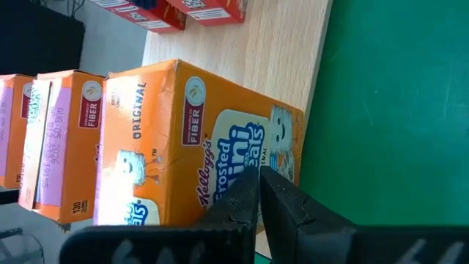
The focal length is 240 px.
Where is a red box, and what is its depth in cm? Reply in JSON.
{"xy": [162, 19], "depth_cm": 21.3}
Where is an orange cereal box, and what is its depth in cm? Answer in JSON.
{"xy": [15, 83], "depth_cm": 14.3}
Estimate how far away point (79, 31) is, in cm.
199.0
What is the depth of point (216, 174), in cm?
8.9
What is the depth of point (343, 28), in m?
0.20
